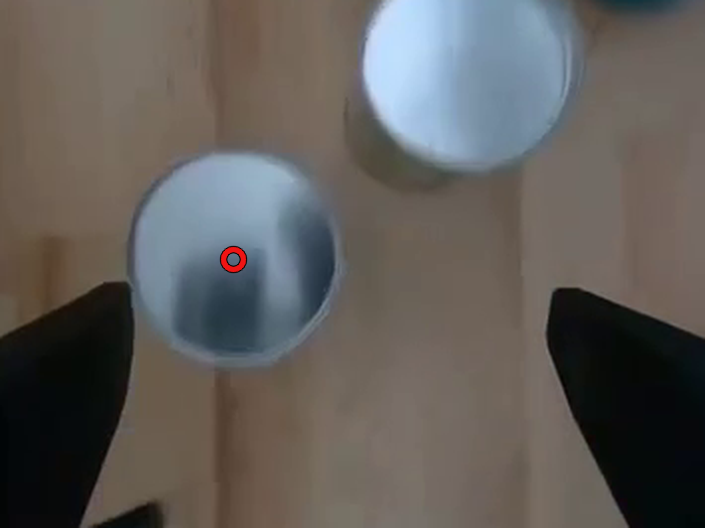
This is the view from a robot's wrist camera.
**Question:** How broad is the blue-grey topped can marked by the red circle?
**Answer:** 6.8 centimetres

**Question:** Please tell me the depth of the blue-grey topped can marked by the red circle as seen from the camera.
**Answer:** 20.0 centimetres

